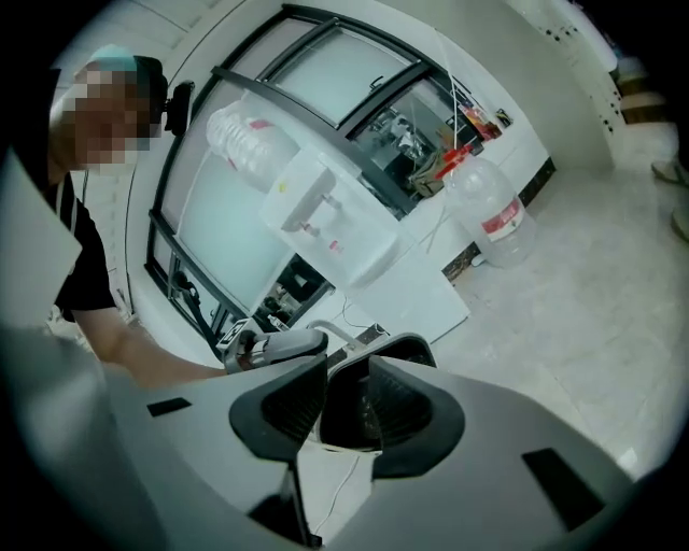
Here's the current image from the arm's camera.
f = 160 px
Comparing the point at (292, 200) with the point at (393, 292), the nearer to the camera is the point at (292, 200).
Comparing the point at (461, 259) with the point at (307, 180), the nearer to the camera is the point at (307, 180).
Comparing the point at (276, 188) with the point at (219, 311), the nearer to the camera is the point at (276, 188).
Along the camera's viewing axis, the point at (359, 315) is 931 mm out.
